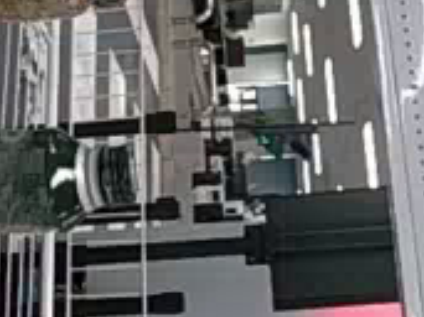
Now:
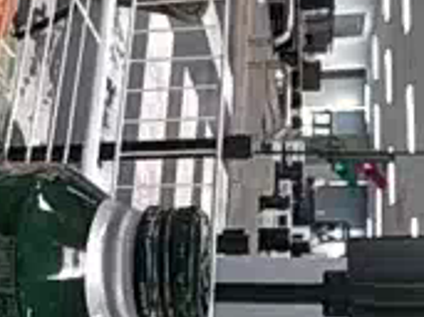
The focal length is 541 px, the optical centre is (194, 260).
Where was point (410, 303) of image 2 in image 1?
[317, 247]
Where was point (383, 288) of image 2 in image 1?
[294, 236]
